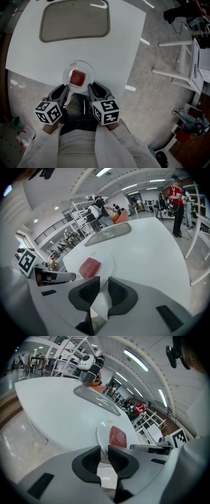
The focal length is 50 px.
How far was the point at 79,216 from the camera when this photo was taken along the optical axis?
1.626m

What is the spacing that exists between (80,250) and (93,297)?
36.3 centimetres

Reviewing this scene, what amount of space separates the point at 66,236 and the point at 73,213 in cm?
151.9

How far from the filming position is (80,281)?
0.076 metres

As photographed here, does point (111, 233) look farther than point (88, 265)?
Yes

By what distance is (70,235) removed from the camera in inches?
107.82

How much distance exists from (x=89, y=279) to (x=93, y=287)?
0.016 m

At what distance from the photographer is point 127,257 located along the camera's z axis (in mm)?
141

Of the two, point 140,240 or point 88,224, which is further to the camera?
point 88,224

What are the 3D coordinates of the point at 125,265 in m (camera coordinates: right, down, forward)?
(0.054, 0.034, 0.126)

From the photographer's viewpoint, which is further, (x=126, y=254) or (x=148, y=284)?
(x=126, y=254)

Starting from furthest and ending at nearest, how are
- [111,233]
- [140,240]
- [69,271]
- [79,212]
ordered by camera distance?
[79,212], [111,233], [69,271], [140,240]

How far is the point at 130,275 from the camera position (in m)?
0.101

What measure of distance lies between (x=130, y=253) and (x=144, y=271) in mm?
69

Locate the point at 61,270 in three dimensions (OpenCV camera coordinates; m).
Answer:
(-1.792, 0.770, 1.637)

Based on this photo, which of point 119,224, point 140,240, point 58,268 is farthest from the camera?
point 58,268

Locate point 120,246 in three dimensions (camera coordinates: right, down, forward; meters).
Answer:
(0.061, -0.023, 0.193)

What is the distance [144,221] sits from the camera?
0.265m

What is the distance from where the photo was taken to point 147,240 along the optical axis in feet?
0.484

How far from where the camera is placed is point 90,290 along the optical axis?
2.80 inches

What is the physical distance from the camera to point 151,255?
106 mm

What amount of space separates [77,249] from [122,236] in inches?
15.67
